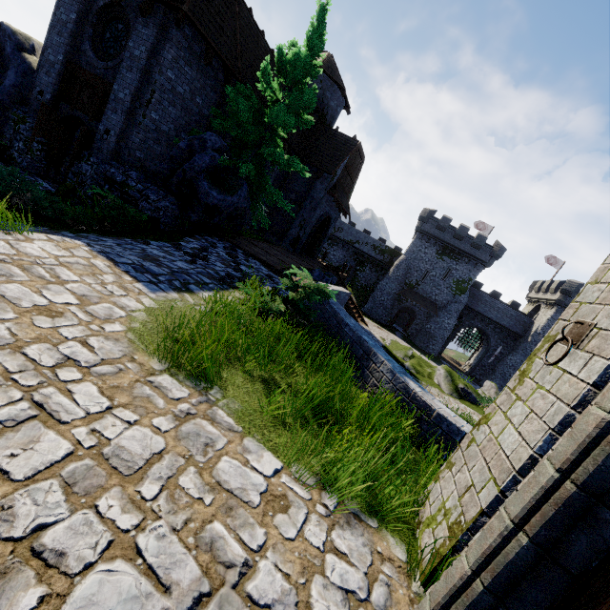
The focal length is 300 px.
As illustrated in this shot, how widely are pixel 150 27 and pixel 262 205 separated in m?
6.77

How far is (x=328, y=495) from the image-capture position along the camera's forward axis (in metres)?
2.69

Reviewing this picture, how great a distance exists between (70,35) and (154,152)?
5052 mm

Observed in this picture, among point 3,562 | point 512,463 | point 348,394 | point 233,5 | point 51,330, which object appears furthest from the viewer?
point 233,5

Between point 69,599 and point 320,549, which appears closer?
point 69,599

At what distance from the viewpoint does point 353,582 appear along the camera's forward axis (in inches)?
82.0

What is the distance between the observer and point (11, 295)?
2914mm

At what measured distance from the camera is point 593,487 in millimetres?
1394

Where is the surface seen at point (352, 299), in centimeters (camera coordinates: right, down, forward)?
(393, -44, 2539)

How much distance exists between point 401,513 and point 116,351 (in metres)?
3.20

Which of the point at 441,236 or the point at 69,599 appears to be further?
the point at 441,236

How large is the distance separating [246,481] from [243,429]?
1.86 ft

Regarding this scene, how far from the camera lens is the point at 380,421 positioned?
12.6 ft

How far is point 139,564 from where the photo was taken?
159 centimetres

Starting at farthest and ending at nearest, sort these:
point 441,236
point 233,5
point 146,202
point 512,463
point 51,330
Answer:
point 441,236 > point 233,5 > point 146,202 > point 51,330 > point 512,463

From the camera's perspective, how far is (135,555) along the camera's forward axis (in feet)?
5.29

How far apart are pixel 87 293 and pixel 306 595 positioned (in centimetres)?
368

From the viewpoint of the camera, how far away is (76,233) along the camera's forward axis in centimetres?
731

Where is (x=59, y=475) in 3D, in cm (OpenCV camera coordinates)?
(-143, 99, 177)

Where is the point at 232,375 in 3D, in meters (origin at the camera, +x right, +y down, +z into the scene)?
(-0.87, 0.84, 3.66)

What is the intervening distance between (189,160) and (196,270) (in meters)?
6.27

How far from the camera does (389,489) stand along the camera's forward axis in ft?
9.53

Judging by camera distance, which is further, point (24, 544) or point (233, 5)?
point (233, 5)
